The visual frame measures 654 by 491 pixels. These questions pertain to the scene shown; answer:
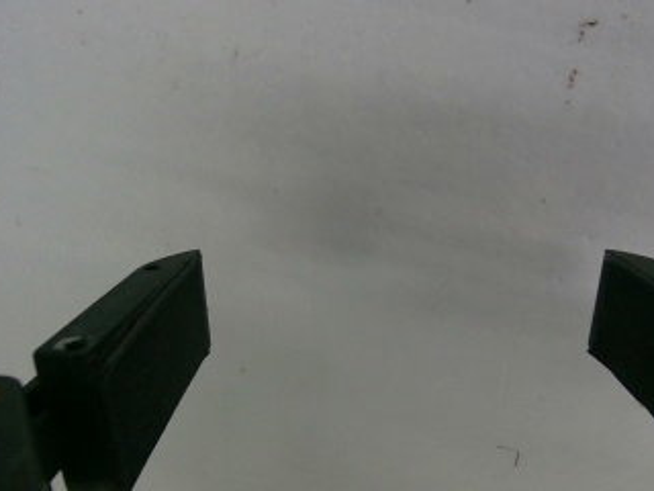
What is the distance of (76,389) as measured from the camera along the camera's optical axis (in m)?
0.061

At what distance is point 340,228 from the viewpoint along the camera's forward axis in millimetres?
124

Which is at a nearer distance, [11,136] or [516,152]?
[516,152]

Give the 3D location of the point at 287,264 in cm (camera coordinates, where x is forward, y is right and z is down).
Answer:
(13.1, -1.1, 0.6)

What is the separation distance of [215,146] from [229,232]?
25mm

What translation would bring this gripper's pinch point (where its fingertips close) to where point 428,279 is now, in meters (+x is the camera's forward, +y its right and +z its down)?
(0.009, 0.011, 0.003)

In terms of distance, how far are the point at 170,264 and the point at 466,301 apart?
0.076 meters

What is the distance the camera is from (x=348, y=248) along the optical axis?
125 millimetres

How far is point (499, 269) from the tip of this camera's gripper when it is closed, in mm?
29

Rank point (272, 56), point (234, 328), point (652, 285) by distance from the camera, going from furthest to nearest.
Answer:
point (234, 328)
point (272, 56)
point (652, 285)

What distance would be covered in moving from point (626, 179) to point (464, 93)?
4.4 centimetres

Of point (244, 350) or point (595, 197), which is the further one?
point (244, 350)

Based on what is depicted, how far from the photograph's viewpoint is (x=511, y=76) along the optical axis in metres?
0.102

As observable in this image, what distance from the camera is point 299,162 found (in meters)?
0.122

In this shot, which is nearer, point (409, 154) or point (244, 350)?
point (409, 154)

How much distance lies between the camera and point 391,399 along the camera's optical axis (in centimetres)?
13.4

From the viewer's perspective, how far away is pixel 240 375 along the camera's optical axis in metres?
0.147

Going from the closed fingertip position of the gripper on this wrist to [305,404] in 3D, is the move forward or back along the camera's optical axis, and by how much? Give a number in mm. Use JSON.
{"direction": "forward", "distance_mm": 31}

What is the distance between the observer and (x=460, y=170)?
0.365 feet

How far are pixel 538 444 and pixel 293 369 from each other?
0.076 m

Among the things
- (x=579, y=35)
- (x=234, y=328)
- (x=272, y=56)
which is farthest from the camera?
(x=234, y=328)

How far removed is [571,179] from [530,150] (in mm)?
12

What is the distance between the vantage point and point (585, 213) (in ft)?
0.346

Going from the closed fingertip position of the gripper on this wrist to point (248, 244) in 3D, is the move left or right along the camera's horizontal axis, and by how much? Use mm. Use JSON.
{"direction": "left", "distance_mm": 39}

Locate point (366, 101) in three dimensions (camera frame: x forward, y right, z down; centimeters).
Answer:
(11.3, 1.0, -3.7)

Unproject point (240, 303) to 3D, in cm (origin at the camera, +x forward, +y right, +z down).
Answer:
(13.9, -2.7, 1.8)

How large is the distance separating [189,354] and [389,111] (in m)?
0.074
